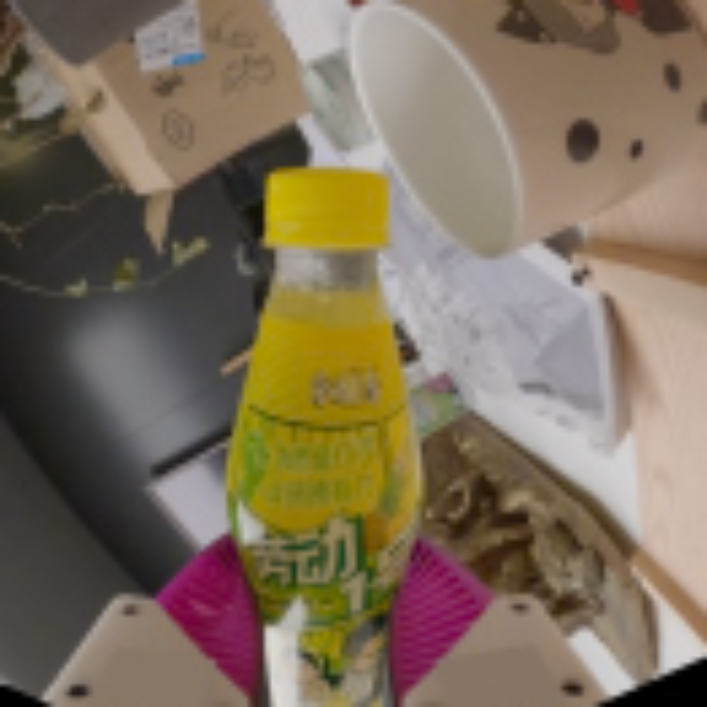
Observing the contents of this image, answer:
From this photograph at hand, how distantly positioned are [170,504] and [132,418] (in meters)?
0.527

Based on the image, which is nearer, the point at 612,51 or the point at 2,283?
the point at 612,51

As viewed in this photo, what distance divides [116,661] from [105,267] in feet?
7.950

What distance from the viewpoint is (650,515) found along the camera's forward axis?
0.949ft

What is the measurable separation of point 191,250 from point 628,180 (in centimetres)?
48.9

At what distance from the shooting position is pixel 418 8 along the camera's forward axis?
3.36 inches

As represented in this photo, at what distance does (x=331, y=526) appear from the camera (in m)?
0.105

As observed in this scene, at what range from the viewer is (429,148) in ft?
0.507

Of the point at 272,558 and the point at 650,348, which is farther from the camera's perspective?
the point at 650,348

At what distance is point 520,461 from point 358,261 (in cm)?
48.4

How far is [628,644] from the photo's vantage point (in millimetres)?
344

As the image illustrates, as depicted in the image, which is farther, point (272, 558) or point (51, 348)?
point (51, 348)

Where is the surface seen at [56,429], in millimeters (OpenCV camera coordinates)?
(-1669, 434, 2268)

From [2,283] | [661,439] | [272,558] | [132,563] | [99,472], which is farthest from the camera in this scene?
[132,563]

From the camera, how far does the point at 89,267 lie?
2.103 m

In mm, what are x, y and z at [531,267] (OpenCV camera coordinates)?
(110, -53, 274)

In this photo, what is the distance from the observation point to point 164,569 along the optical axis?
8.493 ft

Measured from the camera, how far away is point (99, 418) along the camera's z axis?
7.536 ft

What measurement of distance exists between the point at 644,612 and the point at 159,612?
0.433 metres

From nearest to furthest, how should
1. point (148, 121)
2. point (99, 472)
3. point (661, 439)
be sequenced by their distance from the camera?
1. point (661, 439)
2. point (148, 121)
3. point (99, 472)

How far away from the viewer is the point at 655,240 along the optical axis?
6.80 inches

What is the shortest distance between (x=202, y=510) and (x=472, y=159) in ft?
8.587

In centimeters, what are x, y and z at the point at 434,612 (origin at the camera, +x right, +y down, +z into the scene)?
(2.1, 6.5, 10.5)
